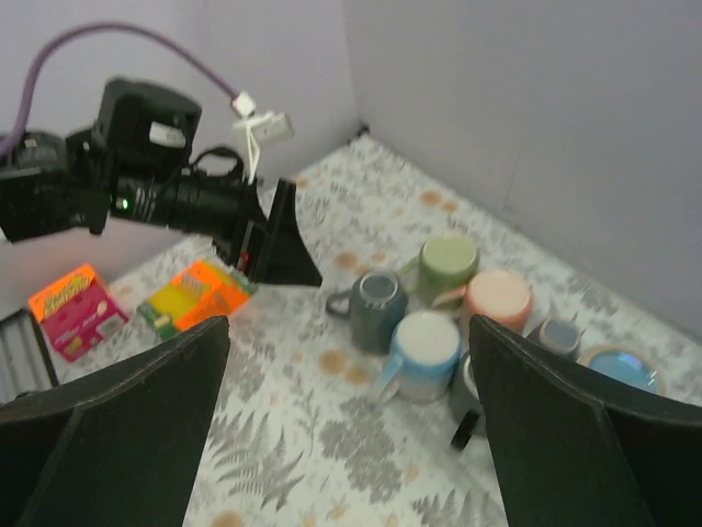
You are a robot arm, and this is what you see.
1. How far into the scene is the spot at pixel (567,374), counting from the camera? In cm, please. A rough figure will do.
9 cm
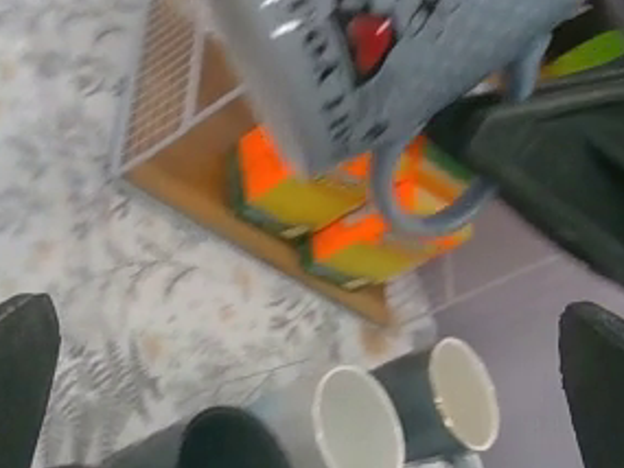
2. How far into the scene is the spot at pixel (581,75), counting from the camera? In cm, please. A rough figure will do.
25 cm
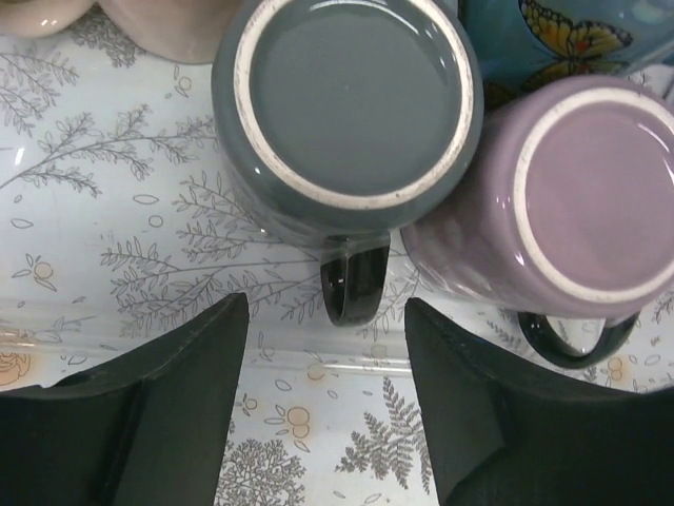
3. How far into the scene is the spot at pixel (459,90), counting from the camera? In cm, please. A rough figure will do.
12 cm
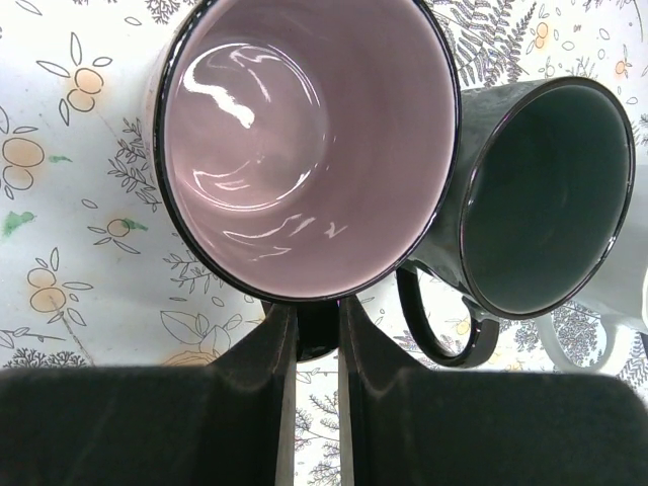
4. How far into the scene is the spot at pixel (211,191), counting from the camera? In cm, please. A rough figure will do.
17 cm
